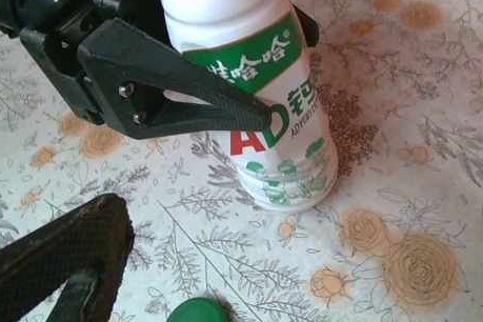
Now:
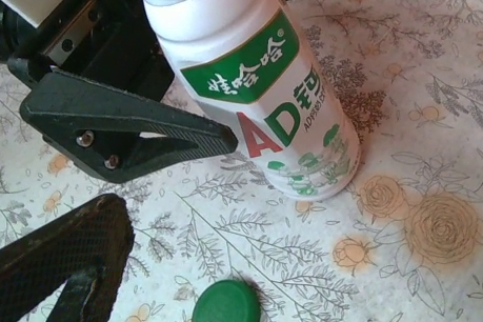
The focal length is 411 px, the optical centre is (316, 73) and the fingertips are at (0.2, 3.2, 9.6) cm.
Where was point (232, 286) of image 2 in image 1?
[206, 304]
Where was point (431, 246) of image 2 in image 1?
[408, 286]
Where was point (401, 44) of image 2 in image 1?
[398, 82]
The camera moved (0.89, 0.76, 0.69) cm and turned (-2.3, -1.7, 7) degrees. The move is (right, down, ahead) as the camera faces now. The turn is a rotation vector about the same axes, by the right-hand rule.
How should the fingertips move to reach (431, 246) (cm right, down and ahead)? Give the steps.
In image 1: (408, 286)
Lens distortion: small
With the camera's turn undone = (408, 286) rotated by (2.3, 1.7, -7) degrees = (443, 254)
Disparity in x = 443 - 431 = 12 px
Pixels from centre = 443 - 316 = 127 px
Depth = (focal length × move right - pixels from centre × move ahead) / disparity = (411 × 0.89 - 127 × 0.69) / 12 = (365.79 - 87.63) / 12 = 278.16 / 12 = 23.2 cm
Right of the camera ≈ 6.6 cm
Down from the camera ≈ 9.9 cm
From the fingertips = (right, down, depth) - fingertips = (6.6, 9.9, 23.2) - (0.2, 3.2, 9.6) = (6.4, 6.7, 13.6) cm
Between the fingers? no
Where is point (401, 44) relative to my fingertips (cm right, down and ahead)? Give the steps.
In image 1: (398, 82)
Lens distortion: small, but the point shifts too little to triangulate reliably
Depth by eye ≈ 32.6 cm
Right of the camera = (x - centre x) × depth / focal length = (401 - 316) × 32.6 / 411 = 6.7 cm
Down from the camera = (y - centre y) × depth / focal length = (44 - 73) × 32.6 / 411 = -2.3 cm
From the fingertips = (right, down, depth) - fingertips = (6.7, -2.3, 32.6) - (0.2, 3.2, 9.6) = (6.5, -5.5, 23.0) cm
Between the fingers? no
